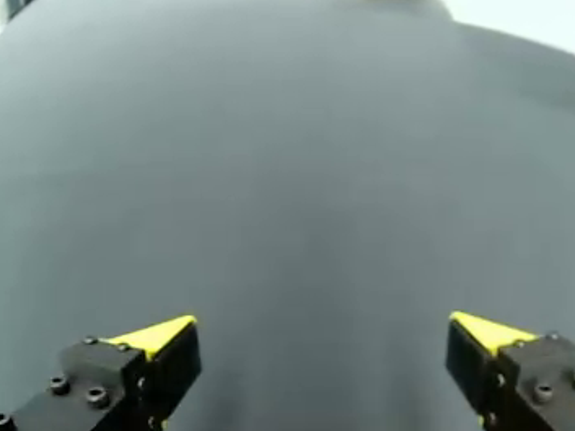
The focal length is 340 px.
> Am I right that the surface at (168, 38) is closer to the camera than the surface at (554, 182), or not? Reply YES or NO.
NO
> Depth of the surface at (79, 77) from the viewer?
approximately 0.357 m
> Is the gap between the camera and the surface at (553, 200) smaller than 0.14 m? Reply YES or NO.
NO
> Please give distance of the surface at (554, 182) from the surface at (553, 200).
approximately 0.027 m
> Which is nearer to the camera, would you say: the surface at (303, 83) or the surface at (134, 283)?
the surface at (134, 283)
> If I'm looking through this camera, how far away is the surface at (274, 361)?
approximately 0.191 m
